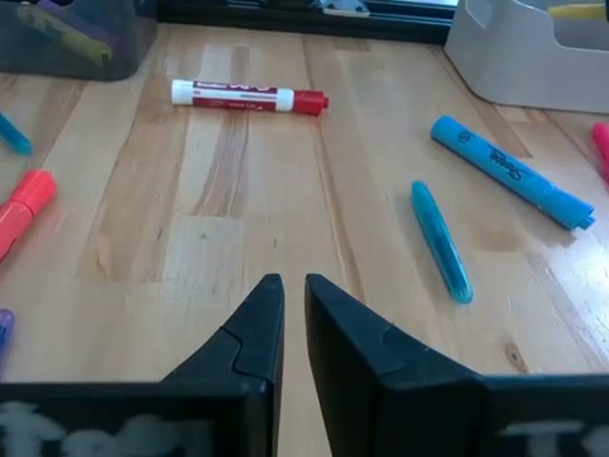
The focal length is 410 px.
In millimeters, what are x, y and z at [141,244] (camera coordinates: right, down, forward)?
(-89, 9, 217)

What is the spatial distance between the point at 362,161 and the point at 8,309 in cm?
23.1

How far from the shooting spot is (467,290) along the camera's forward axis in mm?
223

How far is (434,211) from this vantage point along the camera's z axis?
258mm

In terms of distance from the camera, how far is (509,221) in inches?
10.97

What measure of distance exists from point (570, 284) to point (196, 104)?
273 millimetres

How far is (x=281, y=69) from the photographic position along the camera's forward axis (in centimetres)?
38.0

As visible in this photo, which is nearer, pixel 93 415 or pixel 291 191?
pixel 93 415

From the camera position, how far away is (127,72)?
327 mm

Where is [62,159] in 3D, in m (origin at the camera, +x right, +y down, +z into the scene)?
(-0.157, -0.045, 0.252)

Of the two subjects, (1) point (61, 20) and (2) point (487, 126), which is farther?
(2) point (487, 126)

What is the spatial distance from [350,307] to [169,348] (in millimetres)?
123

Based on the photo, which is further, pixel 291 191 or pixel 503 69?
pixel 503 69

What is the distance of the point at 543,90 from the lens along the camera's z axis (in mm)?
376

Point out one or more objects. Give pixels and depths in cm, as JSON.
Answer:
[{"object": "teal marker", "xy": [440, 239], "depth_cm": 24.5}, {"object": "red cap", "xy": [310, 102], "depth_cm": 32.2}, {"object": "blue highlighter", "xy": [511, 172], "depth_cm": 29.3}]

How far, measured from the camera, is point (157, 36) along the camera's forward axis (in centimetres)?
39.5

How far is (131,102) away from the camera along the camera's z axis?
308 millimetres

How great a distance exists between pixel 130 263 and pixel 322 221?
113mm
